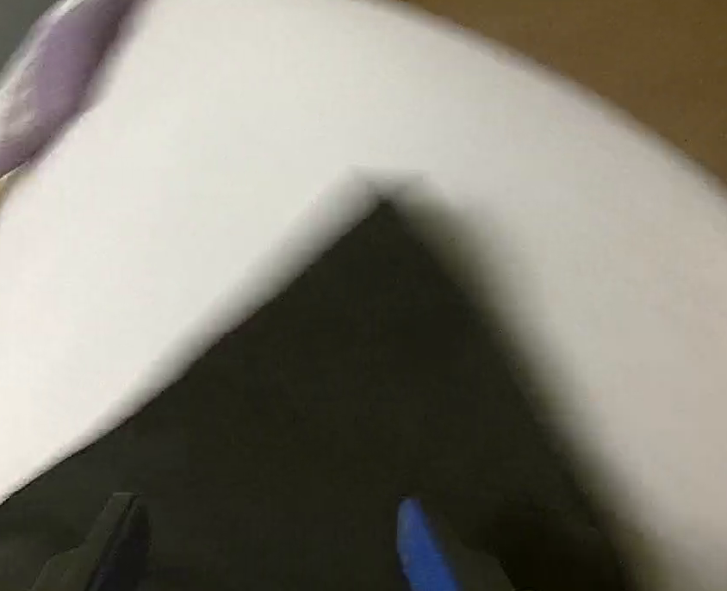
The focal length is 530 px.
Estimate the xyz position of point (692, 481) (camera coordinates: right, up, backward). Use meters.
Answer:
(0.102, -0.050, -0.132)

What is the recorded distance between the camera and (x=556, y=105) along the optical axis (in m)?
0.22

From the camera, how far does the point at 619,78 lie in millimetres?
875

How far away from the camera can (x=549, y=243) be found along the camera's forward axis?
0.634ft

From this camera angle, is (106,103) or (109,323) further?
(106,103)

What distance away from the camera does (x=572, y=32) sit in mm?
978

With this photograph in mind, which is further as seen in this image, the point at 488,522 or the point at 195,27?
the point at 195,27

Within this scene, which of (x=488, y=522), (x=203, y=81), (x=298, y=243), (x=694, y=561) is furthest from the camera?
(x=203, y=81)

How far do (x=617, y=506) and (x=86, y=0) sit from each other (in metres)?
1.02

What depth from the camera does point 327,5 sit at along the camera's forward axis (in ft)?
1.29

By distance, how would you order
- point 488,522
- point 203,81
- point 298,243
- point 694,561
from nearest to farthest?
point 694,561 < point 488,522 < point 298,243 < point 203,81

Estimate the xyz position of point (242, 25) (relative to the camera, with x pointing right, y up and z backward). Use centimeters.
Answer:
(-11.0, 27.9, -48.6)

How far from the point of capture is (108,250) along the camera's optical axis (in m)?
0.43

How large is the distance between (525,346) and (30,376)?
45.3 centimetres

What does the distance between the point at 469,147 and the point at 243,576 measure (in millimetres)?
207

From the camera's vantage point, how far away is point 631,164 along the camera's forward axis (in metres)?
0.19

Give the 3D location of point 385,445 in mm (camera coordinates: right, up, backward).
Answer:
(9, -54, -189)

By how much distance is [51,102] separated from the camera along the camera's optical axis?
0.70 m

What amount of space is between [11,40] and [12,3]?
138 millimetres

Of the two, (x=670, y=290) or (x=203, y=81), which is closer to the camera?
(x=670, y=290)

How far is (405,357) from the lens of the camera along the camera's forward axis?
207 mm

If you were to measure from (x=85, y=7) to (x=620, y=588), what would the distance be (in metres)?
1.01

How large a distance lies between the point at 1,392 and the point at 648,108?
3.489 feet
